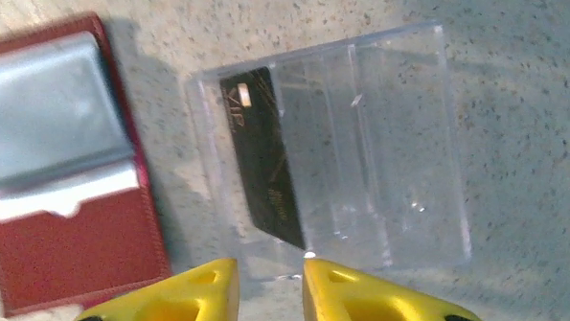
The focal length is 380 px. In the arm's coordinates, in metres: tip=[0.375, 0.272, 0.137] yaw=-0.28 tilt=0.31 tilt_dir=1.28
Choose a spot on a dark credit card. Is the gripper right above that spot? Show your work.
Dark credit card: at (264, 159)
Where the gripper would land: (268, 183)
Offset right in the image ≈ -0.001 m
Offset up in the image ≈ 0.011 m
Image right, in the arm's axes = (cos(yaw), sin(yaw)) = (cos(-0.28), sin(-0.28)) = (0.961, -0.276)
Image up, in the arm's axes = (-sin(yaw), cos(yaw)) = (0.276, 0.961)
Move = offset right × image right + offset up × image up = -0.001 × (0.961, -0.276) + 0.011 × (0.276, 0.961) = (0.002, 0.011) m
New position = tip + move = (0.375, 0.272) + (0.002, 0.011) = (0.377, 0.283) m
Distance to move = √(0.002² + 0.011²) = 0.011 m
Lined up (within 0.02 m)? 0.011 < 0.02, so yes
